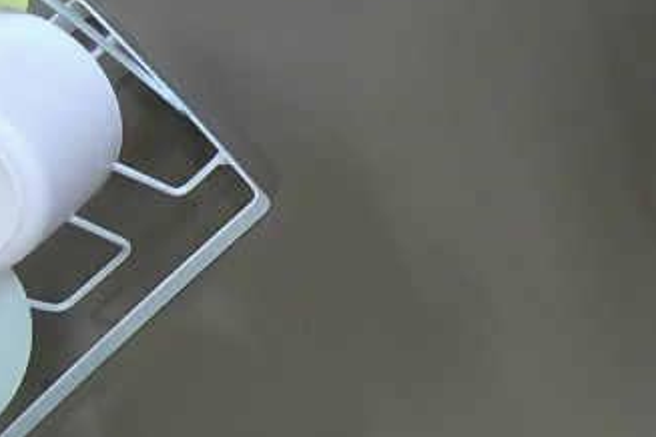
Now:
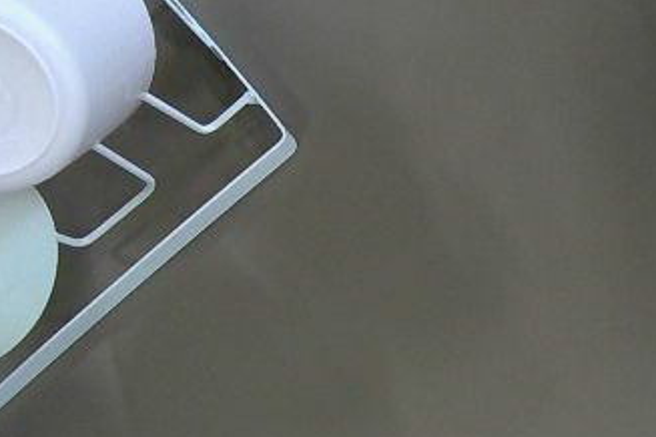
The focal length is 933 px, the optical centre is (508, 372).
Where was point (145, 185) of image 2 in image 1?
[121, 249]
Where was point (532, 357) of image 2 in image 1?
[509, 406]
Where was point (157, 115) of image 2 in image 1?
[128, 182]
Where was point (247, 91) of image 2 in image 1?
[218, 152]
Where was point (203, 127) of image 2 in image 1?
[176, 190]
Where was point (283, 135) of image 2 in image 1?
[256, 194]
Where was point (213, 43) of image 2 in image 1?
[183, 105]
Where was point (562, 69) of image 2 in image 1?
[529, 118]
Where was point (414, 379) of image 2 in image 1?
[393, 432]
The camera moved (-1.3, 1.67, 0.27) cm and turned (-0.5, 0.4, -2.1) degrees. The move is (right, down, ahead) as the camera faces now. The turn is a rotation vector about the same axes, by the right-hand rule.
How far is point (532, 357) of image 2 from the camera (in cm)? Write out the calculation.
In image 1: (509, 406)
Lens distortion: small
Corrected for the turn = (509, 406) rotated by (0.5, -0.4, 2.1) degrees = (501, 398)
Disparity in y = 398 − 357 = 41 px
Pixels from centre = 398 − 372 = 26 px
Depth = (focal length × move down − pixels from centre × move ahead) / disparity = (933 × 1.67 − 26 × 0.27) / 41 = (1558.11 − 7.02) / 41 = 1551.09 / 41 = 37.8 cm
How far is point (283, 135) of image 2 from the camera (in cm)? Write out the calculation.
In image 1: (256, 194)
Lens distortion: small
Corrected for the turn = (256, 194) rotated by (0.5, -0.4, 2.1) degrees = (255, 176)
Disparity in y = 176 − 135 = 41 px
Pixels from centre = 176 − 372 = -196 px
Depth = (focal length × move down − pixels from centre × move ahead) / disparity = (933 × 1.67 − (-196) × 0.27) / 41 = (1558.11 − (-52.92)) / 41 = 1611.03 / 41 = 39.3 cm
